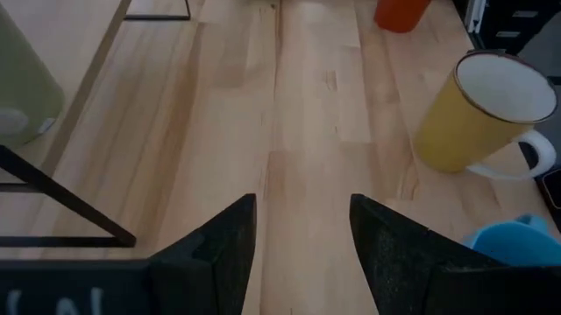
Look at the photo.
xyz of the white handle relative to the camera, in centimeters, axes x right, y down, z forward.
23.0, -2.1, 25.9
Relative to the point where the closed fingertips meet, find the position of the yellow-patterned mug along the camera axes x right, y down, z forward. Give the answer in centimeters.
19.3, -7.9, 15.6
